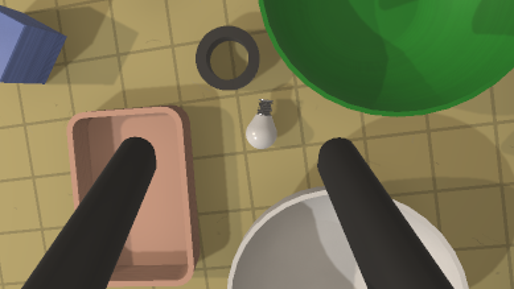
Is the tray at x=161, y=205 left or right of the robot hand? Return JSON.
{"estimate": "left"}
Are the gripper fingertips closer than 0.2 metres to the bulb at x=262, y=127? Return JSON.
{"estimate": true}
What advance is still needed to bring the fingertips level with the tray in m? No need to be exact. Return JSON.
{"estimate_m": 0.09}
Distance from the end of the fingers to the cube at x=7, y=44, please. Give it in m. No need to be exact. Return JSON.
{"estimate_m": 0.20}
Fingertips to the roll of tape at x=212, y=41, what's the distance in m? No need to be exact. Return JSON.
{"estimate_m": 0.13}
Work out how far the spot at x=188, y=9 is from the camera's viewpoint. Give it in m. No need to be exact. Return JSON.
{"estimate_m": 0.24}
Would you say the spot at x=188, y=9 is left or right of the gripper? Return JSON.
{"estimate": "left"}
